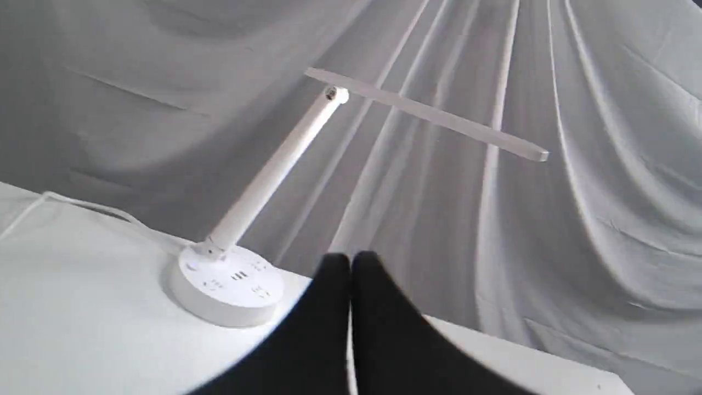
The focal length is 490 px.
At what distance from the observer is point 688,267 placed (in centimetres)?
177.2

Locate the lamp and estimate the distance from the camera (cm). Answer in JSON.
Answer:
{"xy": [274, 170], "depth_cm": 61.2}

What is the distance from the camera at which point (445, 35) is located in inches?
57.35

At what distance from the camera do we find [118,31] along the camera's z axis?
1.357 m

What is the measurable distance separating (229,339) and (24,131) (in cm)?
115.1

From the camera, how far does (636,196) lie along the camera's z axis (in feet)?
5.453

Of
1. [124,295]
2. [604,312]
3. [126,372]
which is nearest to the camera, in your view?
[126,372]

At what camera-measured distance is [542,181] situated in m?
1.593

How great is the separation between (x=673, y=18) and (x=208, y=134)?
147.9 centimetres

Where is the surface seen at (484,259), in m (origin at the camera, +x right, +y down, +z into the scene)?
(0.460, 0.299, 1.639)

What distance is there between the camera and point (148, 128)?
142.7cm

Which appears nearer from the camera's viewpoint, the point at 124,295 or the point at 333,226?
the point at 124,295

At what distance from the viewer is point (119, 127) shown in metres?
1.420

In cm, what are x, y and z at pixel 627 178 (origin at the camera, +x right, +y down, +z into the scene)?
(92.7, 3.2, 163.5)

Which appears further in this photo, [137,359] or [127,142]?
[127,142]

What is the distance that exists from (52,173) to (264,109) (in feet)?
2.075

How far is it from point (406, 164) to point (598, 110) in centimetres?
61.9

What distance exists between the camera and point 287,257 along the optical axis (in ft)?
5.051
